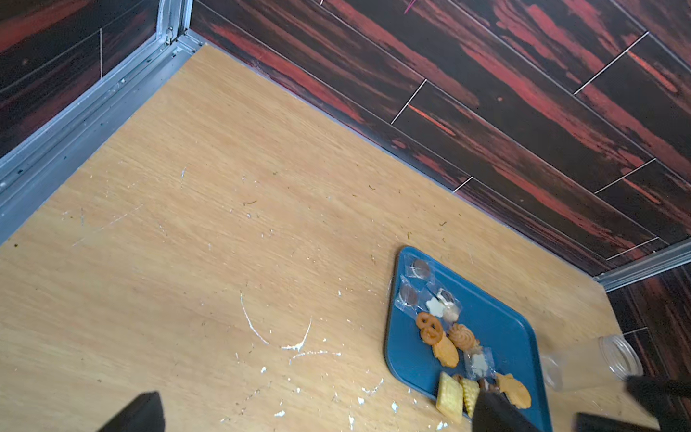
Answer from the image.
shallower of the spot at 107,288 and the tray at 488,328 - The spot at 107,288
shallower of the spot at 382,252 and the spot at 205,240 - The spot at 205,240
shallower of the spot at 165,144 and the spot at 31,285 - The spot at 31,285
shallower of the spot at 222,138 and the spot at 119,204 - The spot at 119,204
